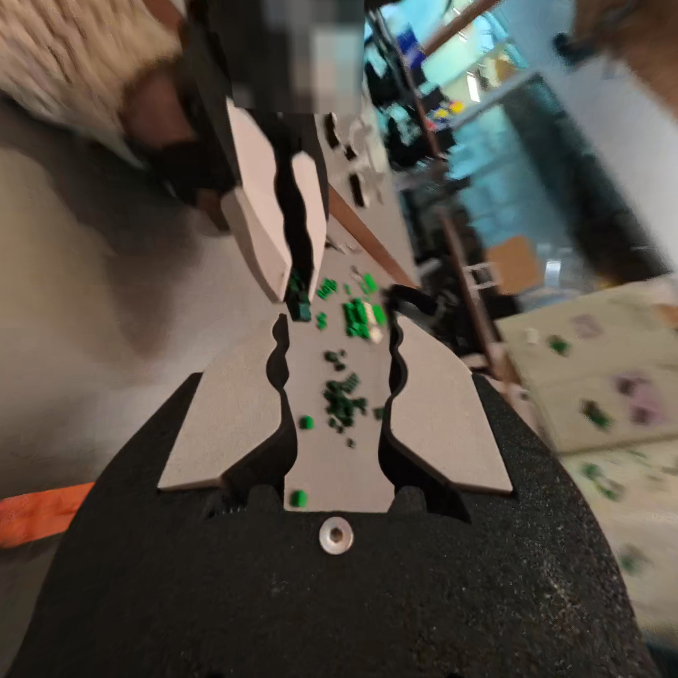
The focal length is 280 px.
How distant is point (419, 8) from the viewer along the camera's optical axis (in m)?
4.05

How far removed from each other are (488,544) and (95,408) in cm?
16.7

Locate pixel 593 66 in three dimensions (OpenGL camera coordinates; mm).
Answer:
(3402, 3638, -3799)

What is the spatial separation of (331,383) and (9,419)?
223mm

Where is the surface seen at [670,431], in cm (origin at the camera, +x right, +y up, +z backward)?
(38.3, -10.7, -32.8)

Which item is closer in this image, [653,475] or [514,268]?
[653,475]

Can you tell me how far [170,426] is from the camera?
73 millimetres

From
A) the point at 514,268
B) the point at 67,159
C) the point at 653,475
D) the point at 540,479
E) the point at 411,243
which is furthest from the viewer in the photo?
the point at 411,243

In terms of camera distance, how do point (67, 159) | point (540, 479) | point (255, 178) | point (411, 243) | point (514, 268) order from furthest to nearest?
point (411, 243) → point (514, 268) → point (67, 159) → point (255, 178) → point (540, 479)

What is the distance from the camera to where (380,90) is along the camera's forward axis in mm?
3326

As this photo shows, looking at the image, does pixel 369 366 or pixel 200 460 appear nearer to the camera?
pixel 200 460

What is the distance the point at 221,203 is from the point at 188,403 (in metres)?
0.10

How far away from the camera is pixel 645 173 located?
3.20 meters

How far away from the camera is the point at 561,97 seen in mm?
3957

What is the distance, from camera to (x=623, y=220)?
10.786ft

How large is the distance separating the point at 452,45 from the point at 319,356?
662.1cm

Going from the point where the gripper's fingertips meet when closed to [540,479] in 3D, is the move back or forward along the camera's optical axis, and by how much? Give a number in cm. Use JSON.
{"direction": "back", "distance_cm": 8.1}

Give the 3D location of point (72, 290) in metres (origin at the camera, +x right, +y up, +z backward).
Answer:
(-0.134, 0.024, -0.143)

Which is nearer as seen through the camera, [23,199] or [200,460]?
[200,460]

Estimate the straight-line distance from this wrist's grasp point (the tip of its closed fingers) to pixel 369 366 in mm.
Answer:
267

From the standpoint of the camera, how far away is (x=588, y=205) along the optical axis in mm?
3530

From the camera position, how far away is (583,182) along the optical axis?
3.63 metres

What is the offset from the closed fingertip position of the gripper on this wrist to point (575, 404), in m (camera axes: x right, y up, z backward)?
(0.292, -0.091, -0.208)

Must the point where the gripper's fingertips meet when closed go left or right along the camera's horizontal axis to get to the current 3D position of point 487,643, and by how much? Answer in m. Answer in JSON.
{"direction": "right", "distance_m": 0.020}

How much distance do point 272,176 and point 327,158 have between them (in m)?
0.34

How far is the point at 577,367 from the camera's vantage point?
362 millimetres

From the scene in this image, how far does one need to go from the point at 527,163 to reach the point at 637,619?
17.381 ft
